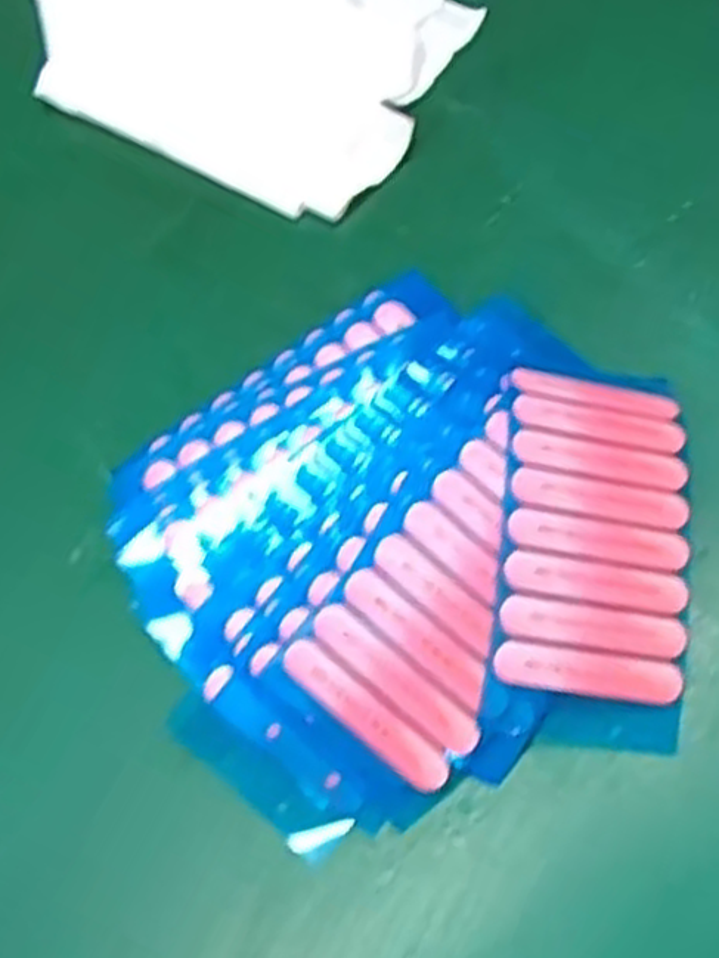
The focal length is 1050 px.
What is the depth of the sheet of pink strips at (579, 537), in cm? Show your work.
Opposite edges: (606, 382), (584, 745)
Real size ~ 10.1 cm
Apparent size = sqrt((606 - 584)**2 + (745 - 382)**2) = 364 px
Distance = focal length * real size / apparent size = 1050 * 10.1 / 364 = 29.1 cm
